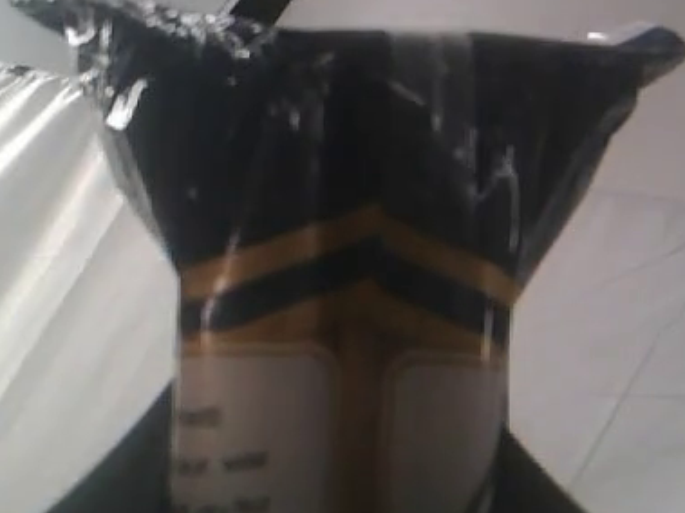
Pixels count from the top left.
From the viewpoint of this photo, the point at x=232, y=510 is 82 millimeters away.
From the viewpoint of this photo, the point at x=44, y=138 is 801 millimeters away.
From the viewpoint of this photo, the point at x=535, y=358 is 621 millimeters away.
From the viewpoint of this photo, the point at x=660, y=459 is 560 millimeters away.
From the viewpoint of this photo, the point at x=44, y=264 is 746 millimeters away.
